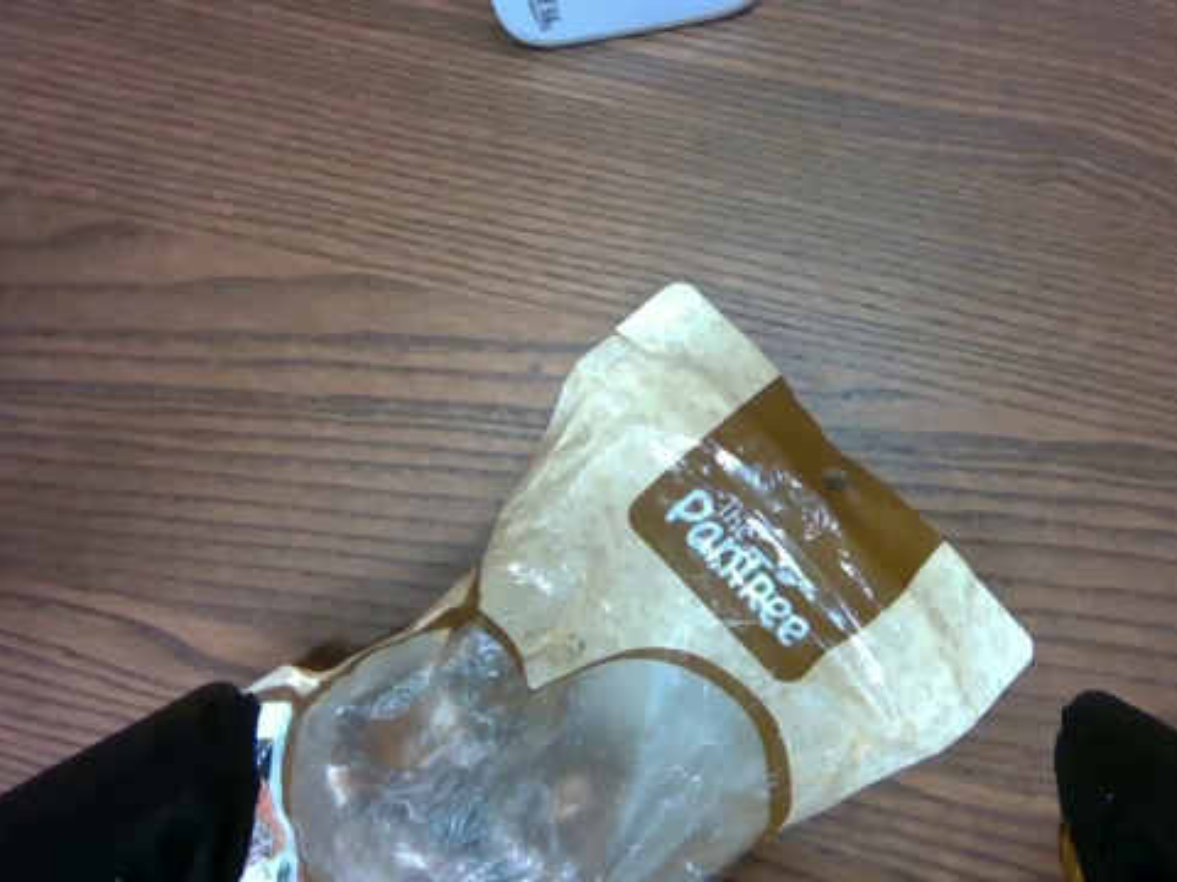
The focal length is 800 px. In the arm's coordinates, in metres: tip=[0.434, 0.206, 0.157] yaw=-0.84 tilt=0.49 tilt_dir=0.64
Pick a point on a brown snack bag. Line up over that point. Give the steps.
Brown snack bag: at (719, 640)
Spot straight below the gripper: (657, 588)
Error right in the picture ~ 0.018 m
Error up in the picture ~ -0.015 m
Picture right, in the arm's axes = (cos(yaw), sin(yaw)) = (cos(-0.84), sin(-0.84)) = (0.667, -0.745)
Picture up, in the arm's axes = (-sin(yaw), cos(yaw)) = (0.745, 0.667)
Move = error right * picture right + error up * picture up = 0.018 * (0.667, -0.745) + (-0.015) * (0.745, 0.667) = (0.001, -0.023) m
Target = tip + move = (0.434, 0.206) + (0.001, -0.023) = (0.435, 0.183) m
Distance to move = sqrt(0.001**2 + (-0.023)**2) = 0.023 m
Lined up already (within 0.02 m)? 0.023 >= 0.02, so no
